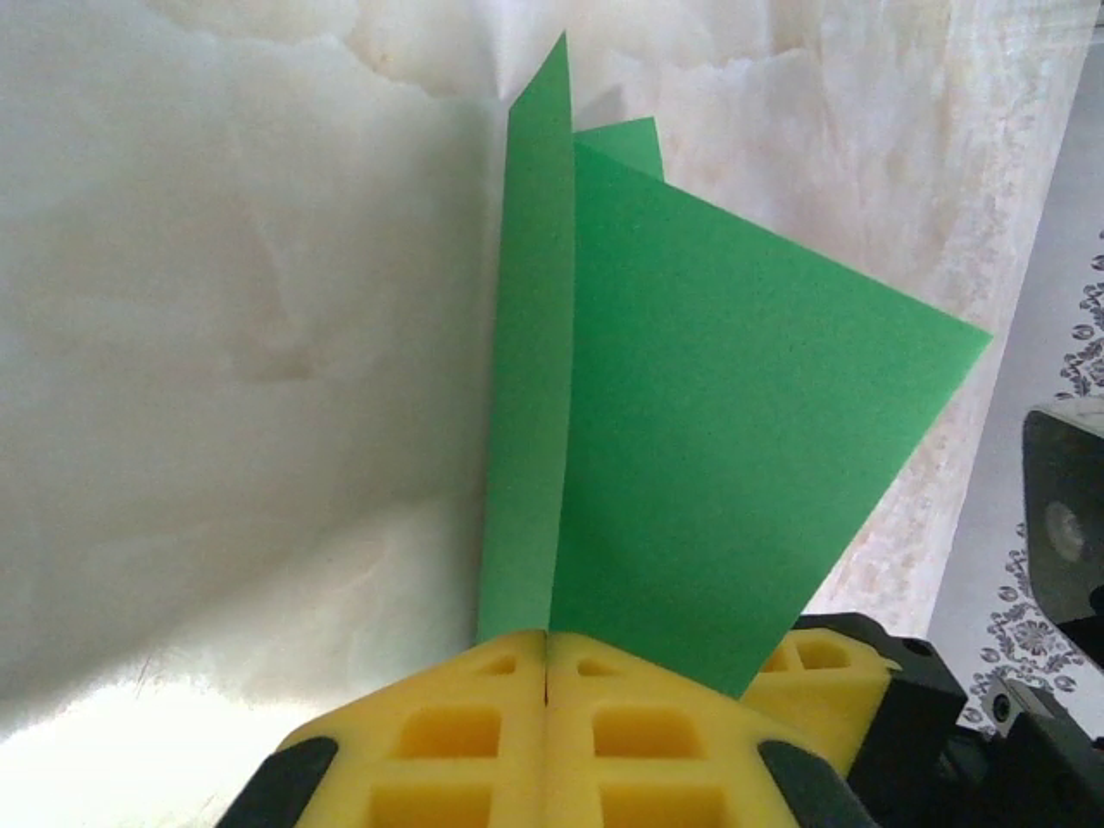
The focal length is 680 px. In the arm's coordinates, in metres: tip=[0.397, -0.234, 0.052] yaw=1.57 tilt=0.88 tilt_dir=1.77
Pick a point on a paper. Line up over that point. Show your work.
Paper: pixel (756, 387)
Where the gripper would land: (386, 580)
Offset right in the image ≈ 0.030 m
Offset up in the image ≈ 0.036 m
Image right, in the arm's axes = (cos(yaw), sin(yaw)) = (cos(1.57), sin(1.57)) = (0.001, 1.000)
Image up, in the arm's axes = (-sin(yaw), cos(yaw)) = (-1.000, 0.001)
Move = offset right × image right + offset up × image up = 0.030 × (0.001, 1.000) + 0.036 × (-1.000, 0.001) = (-0.036, 0.030) m
Target = tip + move = (0.397, -0.234) + (-0.036, 0.030) = (0.361, -0.204) m
Length of the move = √((-0.036)² + 0.030²) = 0.047 m
Lined up before moving (within 0.02 m)? 0.047 ≥ 0.02, so no
